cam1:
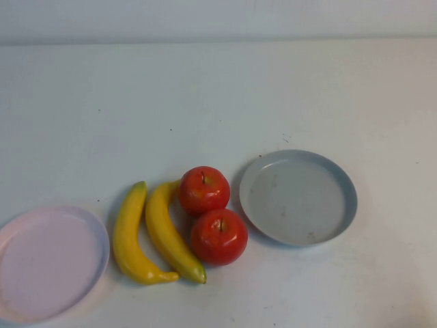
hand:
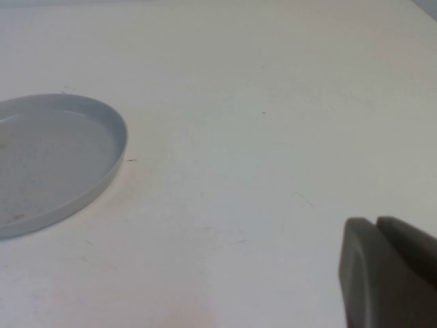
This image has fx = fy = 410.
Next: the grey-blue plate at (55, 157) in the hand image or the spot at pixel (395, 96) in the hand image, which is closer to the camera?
The grey-blue plate at (55, 157) in the hand image.

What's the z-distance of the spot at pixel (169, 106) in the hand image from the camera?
18 inches.

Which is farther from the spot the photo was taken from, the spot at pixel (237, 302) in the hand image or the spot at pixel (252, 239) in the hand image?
The spot at pixel (252, 239) in the hand image.

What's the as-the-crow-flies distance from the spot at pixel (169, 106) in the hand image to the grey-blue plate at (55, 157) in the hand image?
5 inches.

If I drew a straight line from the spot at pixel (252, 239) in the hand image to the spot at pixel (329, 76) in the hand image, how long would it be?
11 inches.

